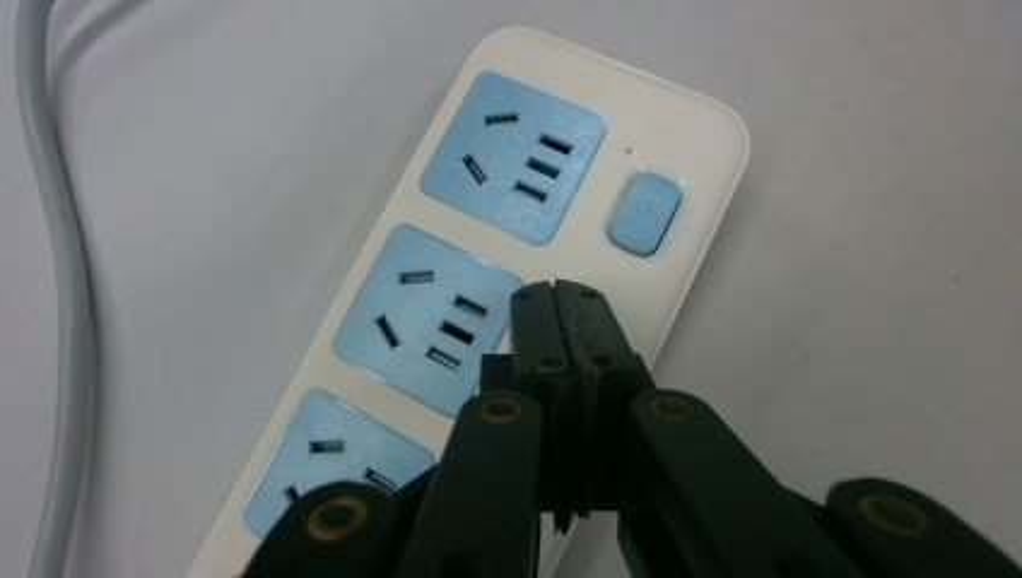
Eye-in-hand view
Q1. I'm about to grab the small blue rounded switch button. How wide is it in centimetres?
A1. 1.2 cm

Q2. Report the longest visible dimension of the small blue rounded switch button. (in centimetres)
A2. 1.8 cm

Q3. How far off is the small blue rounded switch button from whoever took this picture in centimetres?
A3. 11.6 cm

